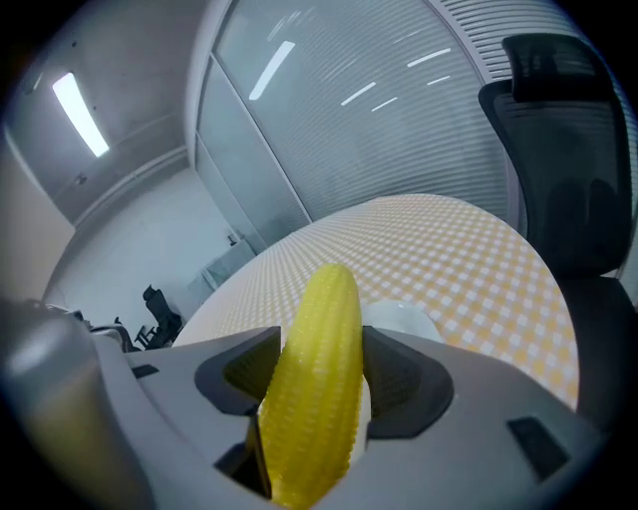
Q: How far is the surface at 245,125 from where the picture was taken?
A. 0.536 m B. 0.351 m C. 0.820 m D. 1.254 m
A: C
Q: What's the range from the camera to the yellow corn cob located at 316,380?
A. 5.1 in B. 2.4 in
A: B
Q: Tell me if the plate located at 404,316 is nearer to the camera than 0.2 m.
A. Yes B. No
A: A
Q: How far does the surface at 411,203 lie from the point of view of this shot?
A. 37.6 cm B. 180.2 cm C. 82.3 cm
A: A
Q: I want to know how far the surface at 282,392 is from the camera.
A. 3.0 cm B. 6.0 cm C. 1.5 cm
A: B
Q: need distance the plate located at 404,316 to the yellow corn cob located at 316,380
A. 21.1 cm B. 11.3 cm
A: B
